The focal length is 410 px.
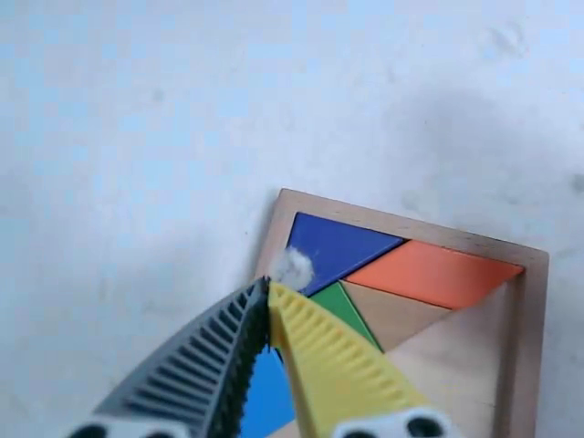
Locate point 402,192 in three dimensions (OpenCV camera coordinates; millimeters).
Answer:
(52, -13, 194)

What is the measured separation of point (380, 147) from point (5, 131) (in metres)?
0.18

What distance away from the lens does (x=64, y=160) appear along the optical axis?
19.8 cm

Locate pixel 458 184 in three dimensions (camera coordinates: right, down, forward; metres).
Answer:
(0.079, -0.017, 0.196)

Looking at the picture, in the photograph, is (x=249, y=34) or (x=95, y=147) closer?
(x=95, y=147)

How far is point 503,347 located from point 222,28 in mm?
207

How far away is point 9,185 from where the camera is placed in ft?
0.63

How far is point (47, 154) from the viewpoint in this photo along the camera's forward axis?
0.652ft

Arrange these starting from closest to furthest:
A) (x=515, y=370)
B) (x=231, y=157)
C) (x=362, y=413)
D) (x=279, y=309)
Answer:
(x=362, y=413) → (x=279, y=309) → (x=515, y=370) → (x=231, y=157)

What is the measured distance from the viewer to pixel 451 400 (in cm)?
16.4

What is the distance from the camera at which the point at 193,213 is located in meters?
0.19

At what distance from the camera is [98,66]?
0.22 meters

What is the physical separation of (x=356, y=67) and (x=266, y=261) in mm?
116

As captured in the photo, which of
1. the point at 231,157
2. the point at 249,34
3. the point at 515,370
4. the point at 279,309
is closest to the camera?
the point at 279,309

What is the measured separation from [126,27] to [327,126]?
123 millimetres

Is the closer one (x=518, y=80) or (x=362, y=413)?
(x=362, y=413)

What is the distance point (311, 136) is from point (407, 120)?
4.9cm

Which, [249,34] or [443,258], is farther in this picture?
[249,34]

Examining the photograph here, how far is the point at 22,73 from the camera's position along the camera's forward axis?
0.21 m

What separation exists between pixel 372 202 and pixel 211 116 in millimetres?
91

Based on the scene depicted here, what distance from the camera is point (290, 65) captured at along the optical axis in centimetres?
21.8

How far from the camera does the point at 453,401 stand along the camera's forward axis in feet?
0.54

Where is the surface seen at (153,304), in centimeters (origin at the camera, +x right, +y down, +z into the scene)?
(-5.9, 3.6, 17.6)
